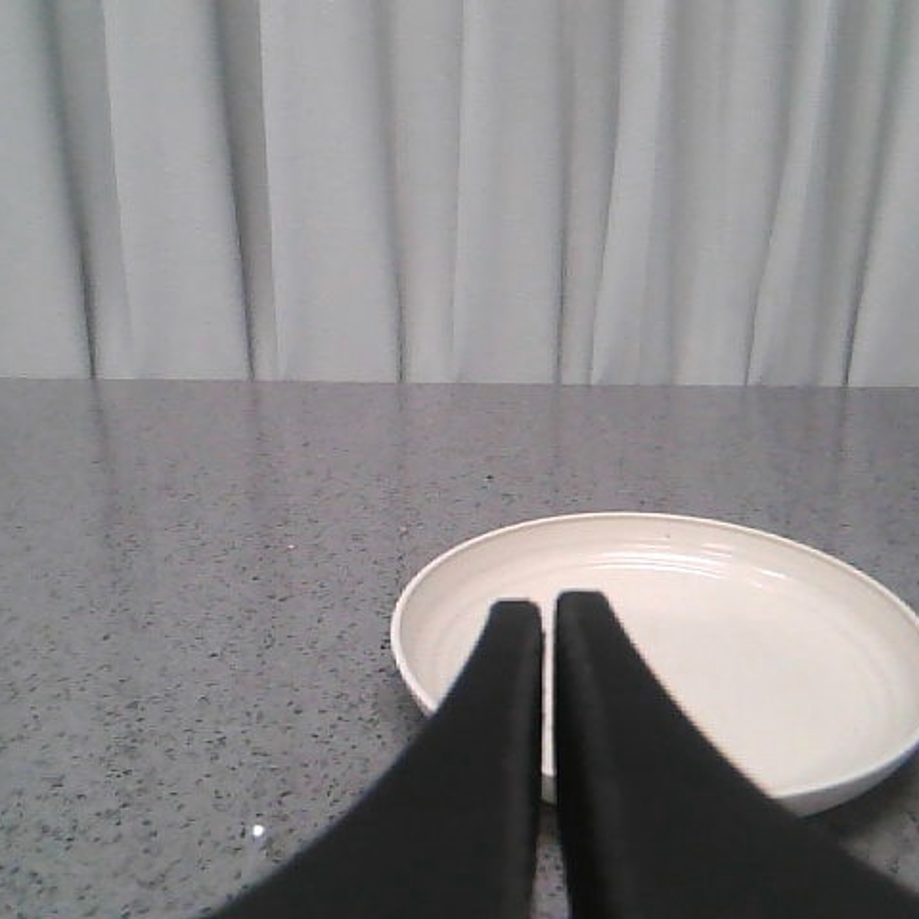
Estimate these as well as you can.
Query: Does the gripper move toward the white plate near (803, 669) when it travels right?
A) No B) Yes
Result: B
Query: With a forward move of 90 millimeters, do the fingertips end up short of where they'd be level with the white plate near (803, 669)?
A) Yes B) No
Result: A
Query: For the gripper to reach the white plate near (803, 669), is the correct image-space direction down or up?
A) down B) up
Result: A
